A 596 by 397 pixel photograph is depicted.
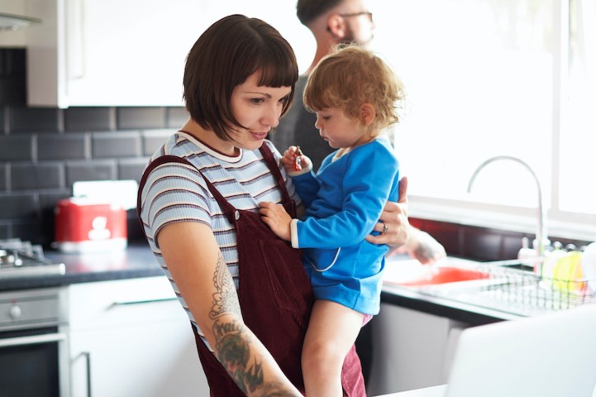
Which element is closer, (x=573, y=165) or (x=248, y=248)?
(x=248, y=248)

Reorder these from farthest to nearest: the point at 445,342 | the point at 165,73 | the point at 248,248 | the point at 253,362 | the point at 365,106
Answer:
the point at 165,73 > the point at 445,342 > the point at 365,106 > the point at 248,248 > the point at 253,362

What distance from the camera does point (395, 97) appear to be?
206 cm

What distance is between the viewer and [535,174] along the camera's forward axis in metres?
2.97

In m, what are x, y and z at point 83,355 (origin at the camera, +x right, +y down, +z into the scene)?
(-0.74, 0.54, 3.23)

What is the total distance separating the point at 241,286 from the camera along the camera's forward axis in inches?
66.0

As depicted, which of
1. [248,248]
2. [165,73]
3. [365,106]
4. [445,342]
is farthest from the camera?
[165,73]

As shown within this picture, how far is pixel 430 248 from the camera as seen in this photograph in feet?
9.45

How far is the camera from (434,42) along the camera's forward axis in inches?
152

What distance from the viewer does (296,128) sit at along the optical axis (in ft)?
9.04

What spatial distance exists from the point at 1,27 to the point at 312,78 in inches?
70.8

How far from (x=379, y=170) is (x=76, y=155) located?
2.12 m

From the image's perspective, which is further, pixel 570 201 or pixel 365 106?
pixel 570 201

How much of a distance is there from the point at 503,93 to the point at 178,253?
2307 millimetres

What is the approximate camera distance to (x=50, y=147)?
3.77m

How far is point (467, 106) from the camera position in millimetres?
3689

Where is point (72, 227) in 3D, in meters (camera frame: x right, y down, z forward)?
(-0.87, 0.11, 3.61)

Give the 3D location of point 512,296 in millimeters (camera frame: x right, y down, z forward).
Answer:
(625, 285, 2714)

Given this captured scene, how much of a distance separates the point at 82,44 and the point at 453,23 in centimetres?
145

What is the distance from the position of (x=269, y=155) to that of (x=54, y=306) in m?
1.60

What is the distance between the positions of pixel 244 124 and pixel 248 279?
283 mm

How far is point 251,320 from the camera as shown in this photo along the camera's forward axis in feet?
5.63

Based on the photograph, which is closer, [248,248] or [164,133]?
[248,248]
